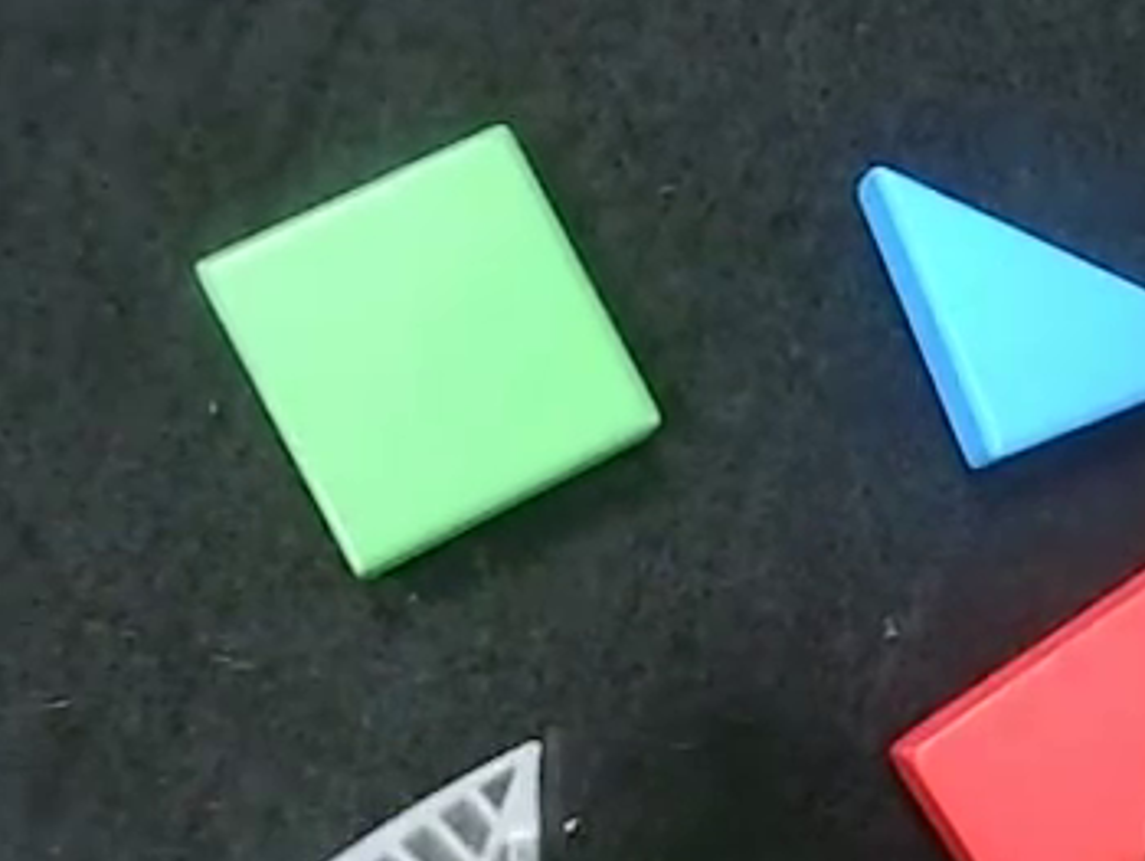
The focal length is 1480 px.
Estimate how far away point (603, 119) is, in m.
0.165
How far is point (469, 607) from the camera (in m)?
0.158
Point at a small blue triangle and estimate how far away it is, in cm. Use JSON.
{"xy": [1041, 345], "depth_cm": 16.0}
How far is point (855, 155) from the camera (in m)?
0.168
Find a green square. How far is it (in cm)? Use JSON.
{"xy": [423, 335], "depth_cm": 15.0}
